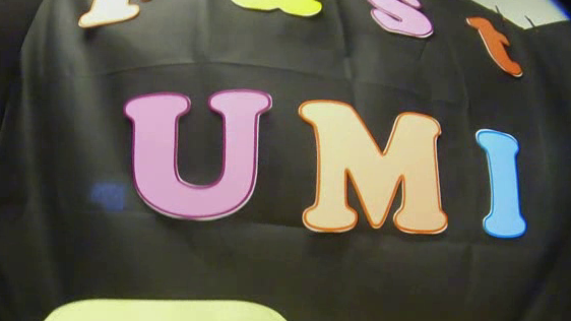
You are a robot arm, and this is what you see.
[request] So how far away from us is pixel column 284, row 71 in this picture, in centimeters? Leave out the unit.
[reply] 70.9
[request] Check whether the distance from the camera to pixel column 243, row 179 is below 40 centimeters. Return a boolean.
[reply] False
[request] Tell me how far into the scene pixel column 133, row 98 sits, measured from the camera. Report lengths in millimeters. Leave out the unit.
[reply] 666
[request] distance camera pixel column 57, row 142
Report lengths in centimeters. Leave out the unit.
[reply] 63.8
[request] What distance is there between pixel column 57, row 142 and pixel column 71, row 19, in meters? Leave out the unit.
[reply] 0.418
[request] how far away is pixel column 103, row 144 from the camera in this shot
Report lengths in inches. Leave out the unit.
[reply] 25.3
